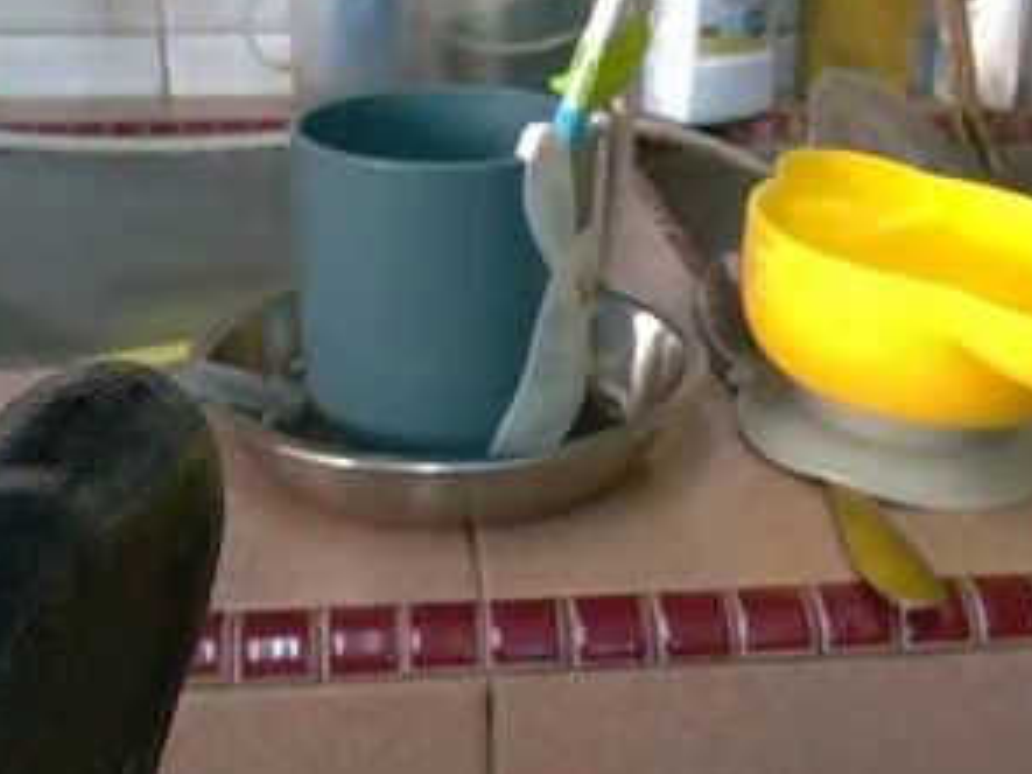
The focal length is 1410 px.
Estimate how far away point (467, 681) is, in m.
0.325
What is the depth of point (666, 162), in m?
0.752
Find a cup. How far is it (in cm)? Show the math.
Location: (421, 274)
Edges: (299, 273), (543, 273)
Size in pixels = 543 - 299 = 244 px
Physical size ≈ 6.3 cm
Depth = focal length · physical size / size in pixels = 1410 · 6.3 / 244 = 36.4 cm
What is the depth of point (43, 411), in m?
0.088
